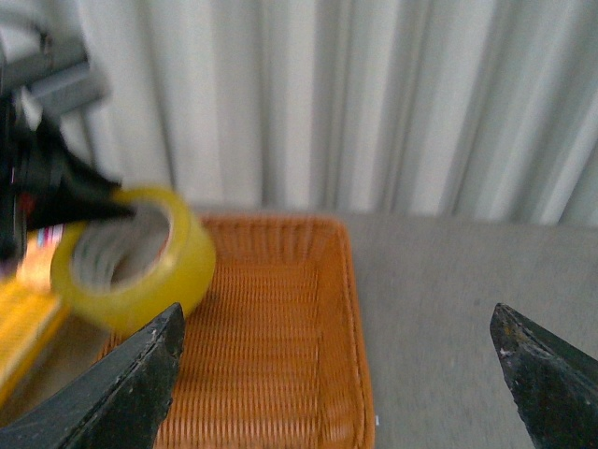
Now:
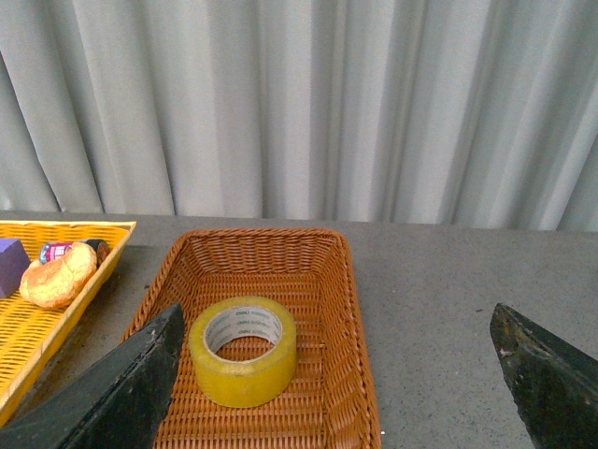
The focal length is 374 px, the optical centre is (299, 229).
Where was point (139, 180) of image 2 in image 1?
[138, 166]
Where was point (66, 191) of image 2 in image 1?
hidden
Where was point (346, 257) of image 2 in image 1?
[344, 247]
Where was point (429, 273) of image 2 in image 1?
[428, 265]
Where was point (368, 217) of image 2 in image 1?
[368, 207]
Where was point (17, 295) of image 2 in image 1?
[14, 280]
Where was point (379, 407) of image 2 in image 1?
[374, 396]
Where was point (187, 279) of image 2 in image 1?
hidden
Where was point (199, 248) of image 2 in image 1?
hidden
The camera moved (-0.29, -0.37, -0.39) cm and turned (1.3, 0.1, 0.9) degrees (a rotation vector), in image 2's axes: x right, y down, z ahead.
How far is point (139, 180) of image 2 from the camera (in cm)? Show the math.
Same point in image 1: (138, 166)
Lens distortion: small
Corrected for the turn = (138, 166) rotated by (-1.3, -0.1, -0.9) degrees = (137, 177)
Shift in y = 177 - 180 = -3 px, too small to triangulate
Depth by eye ~ 68.3 cm
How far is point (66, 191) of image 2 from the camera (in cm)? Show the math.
Same point in image 1: hidden, so can't triangulate
Depth by eye ~ 70.3 cm
